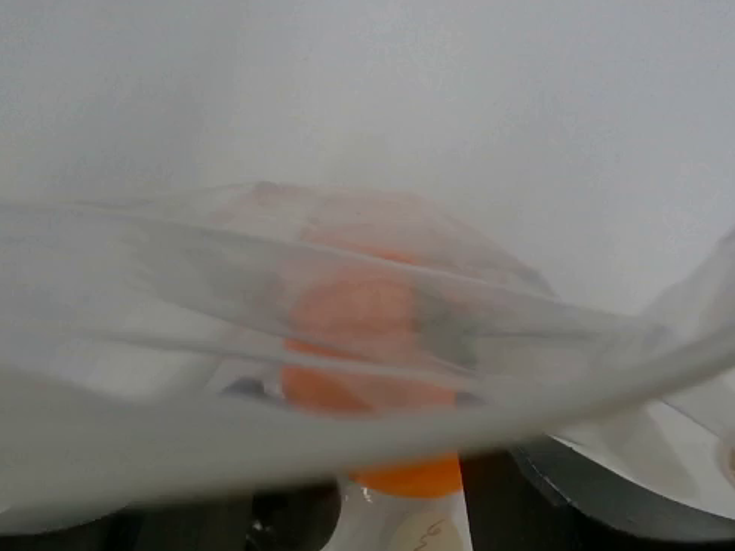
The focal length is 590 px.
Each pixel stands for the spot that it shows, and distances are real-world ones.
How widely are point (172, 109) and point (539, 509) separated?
24.2 centimetres

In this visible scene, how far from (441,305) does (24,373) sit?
0.182m

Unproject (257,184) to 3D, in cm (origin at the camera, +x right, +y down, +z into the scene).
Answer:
(-4.7, -3.9, 25.7)

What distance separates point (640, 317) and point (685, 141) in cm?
8.2

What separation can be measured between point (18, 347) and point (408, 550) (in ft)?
0.612

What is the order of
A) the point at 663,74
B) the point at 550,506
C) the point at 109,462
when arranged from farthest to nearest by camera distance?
the point at 663,74
the point at 109,462
the point at 550,506

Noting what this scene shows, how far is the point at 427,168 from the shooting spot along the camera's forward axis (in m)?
0.258

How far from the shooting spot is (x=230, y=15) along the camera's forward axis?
275mm

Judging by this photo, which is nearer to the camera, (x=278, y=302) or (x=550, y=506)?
(x=550, y=506)

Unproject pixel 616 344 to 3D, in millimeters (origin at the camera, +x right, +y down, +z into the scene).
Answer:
(105, 29, 245)

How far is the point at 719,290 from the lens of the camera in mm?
250

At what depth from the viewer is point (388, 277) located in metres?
0.251

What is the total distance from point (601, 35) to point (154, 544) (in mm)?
278

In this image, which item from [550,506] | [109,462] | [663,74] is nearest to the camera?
[550,506]

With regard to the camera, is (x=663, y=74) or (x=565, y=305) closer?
(x=565, y=305)

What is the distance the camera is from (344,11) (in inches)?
10.84

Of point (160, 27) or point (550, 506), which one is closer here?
point (550, 506)

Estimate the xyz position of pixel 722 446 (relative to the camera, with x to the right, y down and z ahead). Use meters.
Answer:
(0.149, 0.072, 0.241)

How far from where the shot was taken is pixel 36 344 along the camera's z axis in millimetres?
255

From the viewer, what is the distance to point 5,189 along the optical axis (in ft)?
0.844

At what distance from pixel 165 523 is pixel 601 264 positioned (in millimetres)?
215

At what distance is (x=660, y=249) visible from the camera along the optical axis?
0.818 ft

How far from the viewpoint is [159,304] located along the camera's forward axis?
0.847 ft
